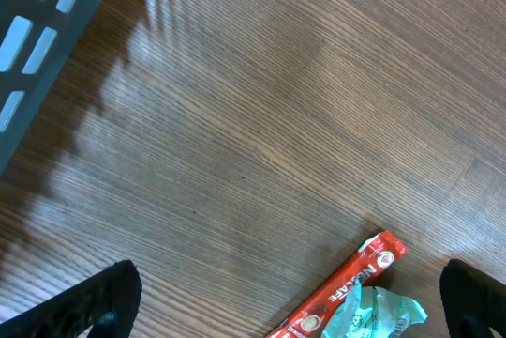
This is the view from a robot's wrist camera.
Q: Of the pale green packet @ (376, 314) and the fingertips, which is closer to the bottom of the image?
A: The pale green packet @ (376, 314) is closer to the bottom edge than the fingertips.
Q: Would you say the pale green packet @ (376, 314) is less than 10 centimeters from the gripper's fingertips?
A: No
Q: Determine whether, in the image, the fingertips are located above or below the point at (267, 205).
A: In the image, the fingertips are below the point at (267, 205).
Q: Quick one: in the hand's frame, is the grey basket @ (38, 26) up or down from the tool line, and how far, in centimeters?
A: The gripper's vertical error to the grey basket @ (38, 26), expressed in its own frame, is 7.0 centimeters up.
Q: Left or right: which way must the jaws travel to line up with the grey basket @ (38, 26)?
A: Confirmed: left.
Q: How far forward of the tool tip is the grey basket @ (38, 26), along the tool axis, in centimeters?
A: I'd say 8.6 centimeters.
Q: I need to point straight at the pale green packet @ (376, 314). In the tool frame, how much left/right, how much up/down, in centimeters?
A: It's 6.3 centimeters to the right and 12.3 centimeters down.
